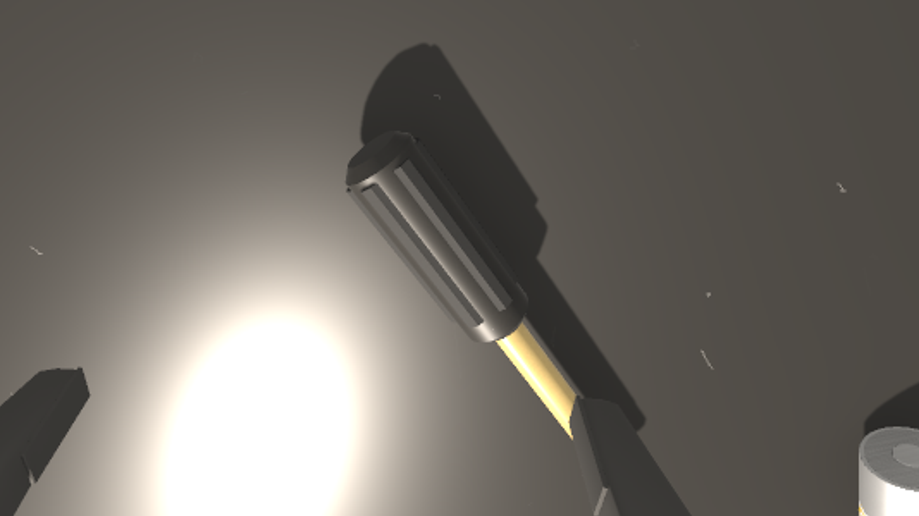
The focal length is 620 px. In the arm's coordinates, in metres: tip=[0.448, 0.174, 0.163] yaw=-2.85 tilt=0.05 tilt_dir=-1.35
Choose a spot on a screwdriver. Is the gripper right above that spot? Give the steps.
Screwdriver: pixel (451, 255)
Spot straight below the gripper: (359, 215)
Offset right in the image ≈ 0.024 m
Offset up in the image ≈ 0.000 m
Image right, in the arm's axes = (cos(yaw), sin(yaw)) = (cos(-2.85), sin(-2.85)) = (-0.958, -0.287)
Image up, in the arm's axes = (-sin(yaw), cos(yaw)) = (0.287, -0.958)
Move = offset right · image right + offset up · image up = 0.024 · (-0.958, -0.287) + 0.000 · (0.287, -0.958) = (-0.023, -0.007) m
New position = tip + move = (0.448, 0.174) + (-0.023, -0.007) = (0.425, 0.167) m
Length of the move = √((-0.023)² + (-0.007)²) = 0.024 m
Lined up (within 0.02 m)? 0.024 ≥ 0.02, so no
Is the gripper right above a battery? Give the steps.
Battery: pixel (904, 506)
Spot straight below the gripper: (359, 215)
Offset right in the image ≈ 0.173 m
Offset up in the image ≈ -0.078 m
Image right, in the arm's axes = (cos(yaw), sin(yaw)) = (cos(-2.85), sin(-2.85)) = (-0.958, -0.287)
Image up, in the arm's axes = (-sin(yaw), cos(yaw)) = (0.287, -0.958)
Move = offset right · image right + offset up · image up = 0.173 · (-0.958, -0.287) + (-0.078) · (0.287, -0.958) = (-0.188, 0.025) m
New position = tip + move = (0.448, 0.174) + (-0.188, 0.025) = (0.260, 0.199) m
Length of the move = √((-0.188)² + 0.025²) = 0.190 m
Lined up (within 0.02 m)? 0.190 ≥ 0.02, so no
